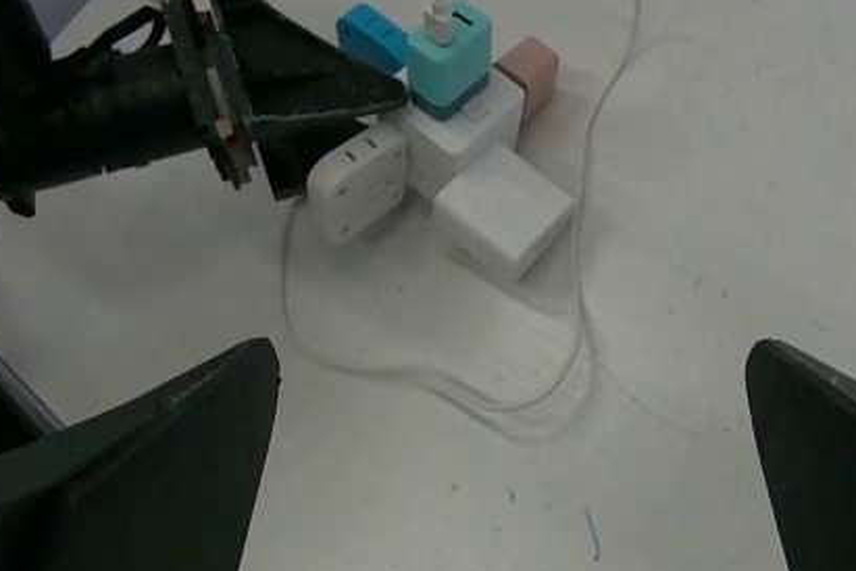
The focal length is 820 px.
To close the gap between the white plug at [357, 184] and the white cube socket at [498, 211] by moving only the white cube socket, which way should the arm slide it in the image, left or right?
(A) left
(B) right

A

Which side of the white cube socket, right or left, should a spoon go if it must sit between the white cube socket and the white plug in the picture?
(A) left
(B) right

A

